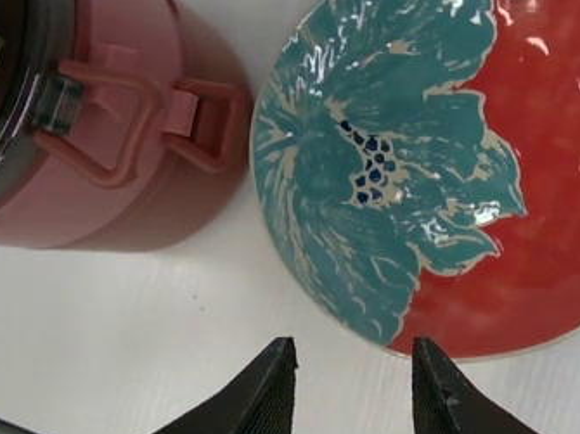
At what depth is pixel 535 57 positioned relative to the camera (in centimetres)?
33.1

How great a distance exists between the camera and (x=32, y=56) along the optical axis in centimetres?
22.7

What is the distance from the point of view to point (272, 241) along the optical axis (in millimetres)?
356

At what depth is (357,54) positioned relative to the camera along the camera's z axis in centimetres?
36.3

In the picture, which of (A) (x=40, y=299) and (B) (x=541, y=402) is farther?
(A) (x=40, y=299)

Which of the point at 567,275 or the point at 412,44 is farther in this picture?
the point at 412,44

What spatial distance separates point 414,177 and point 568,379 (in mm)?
129

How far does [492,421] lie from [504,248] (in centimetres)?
24.9

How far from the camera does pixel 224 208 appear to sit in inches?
15.57

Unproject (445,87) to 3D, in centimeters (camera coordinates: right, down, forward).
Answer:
(8.1, -6.7, 34.8)

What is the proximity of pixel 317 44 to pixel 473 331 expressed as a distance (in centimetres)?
17.0

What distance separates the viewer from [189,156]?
29.9 cm

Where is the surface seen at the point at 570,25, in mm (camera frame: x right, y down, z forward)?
(137, -94, 322)

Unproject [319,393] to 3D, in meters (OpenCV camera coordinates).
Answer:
(0.016, 0.097, 0.367)

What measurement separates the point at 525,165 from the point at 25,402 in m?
0.332

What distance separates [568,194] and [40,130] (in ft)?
0.766

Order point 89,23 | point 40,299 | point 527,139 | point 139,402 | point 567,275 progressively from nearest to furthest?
point 89,23 < point 567,275 < point 527,139 < point 139,402 < point 40,299

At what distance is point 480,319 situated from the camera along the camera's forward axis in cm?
32.2

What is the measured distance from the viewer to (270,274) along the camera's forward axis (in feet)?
1.259

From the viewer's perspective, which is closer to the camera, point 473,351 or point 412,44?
point 473,351

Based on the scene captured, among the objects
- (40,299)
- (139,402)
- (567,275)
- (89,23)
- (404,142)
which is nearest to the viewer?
(89,23)

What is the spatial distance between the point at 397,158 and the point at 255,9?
5.01 inches

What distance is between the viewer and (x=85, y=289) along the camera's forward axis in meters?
0.426
